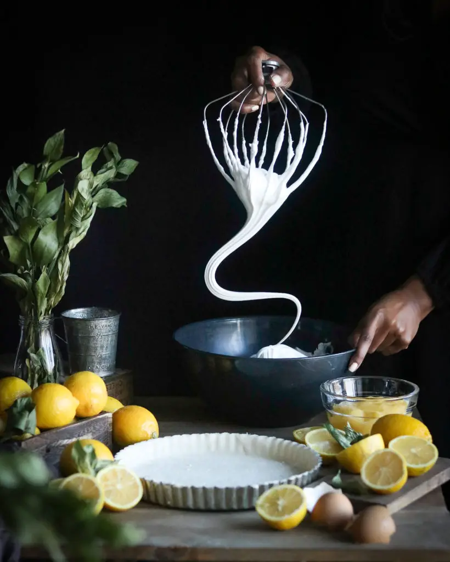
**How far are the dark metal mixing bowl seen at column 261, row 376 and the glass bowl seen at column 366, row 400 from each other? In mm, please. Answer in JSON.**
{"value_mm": 148}

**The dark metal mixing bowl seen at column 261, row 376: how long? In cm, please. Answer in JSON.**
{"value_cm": 22.1}

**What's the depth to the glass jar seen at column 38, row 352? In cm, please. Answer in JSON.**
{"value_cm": 143.0}

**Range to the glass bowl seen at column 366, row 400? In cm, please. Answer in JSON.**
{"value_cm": 137.2}

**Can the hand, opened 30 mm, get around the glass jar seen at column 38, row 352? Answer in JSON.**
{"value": false}

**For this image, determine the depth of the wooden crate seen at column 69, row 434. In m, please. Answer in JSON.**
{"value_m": 1.298}

